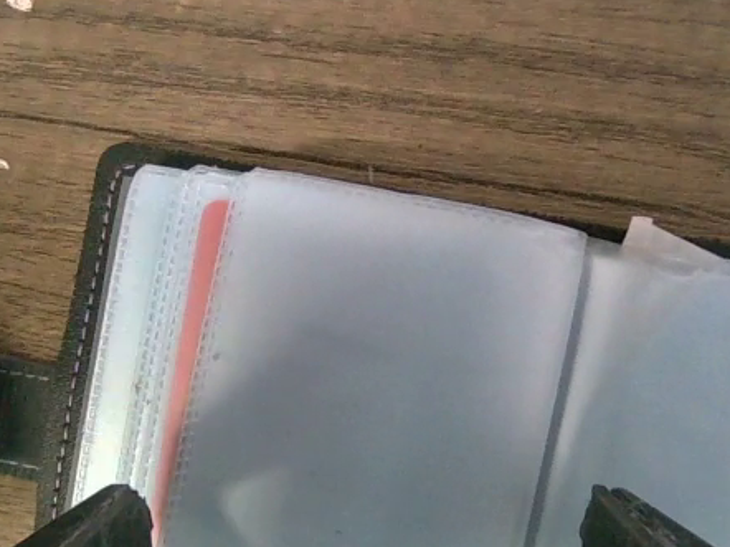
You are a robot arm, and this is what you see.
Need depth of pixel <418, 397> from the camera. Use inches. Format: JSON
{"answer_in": 3.9}

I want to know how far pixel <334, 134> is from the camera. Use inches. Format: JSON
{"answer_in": 4.4}

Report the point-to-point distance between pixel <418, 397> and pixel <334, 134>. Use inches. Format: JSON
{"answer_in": 1.9}

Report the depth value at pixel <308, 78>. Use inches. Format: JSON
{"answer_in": 4.4}

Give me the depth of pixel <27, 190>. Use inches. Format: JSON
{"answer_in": 4.7}

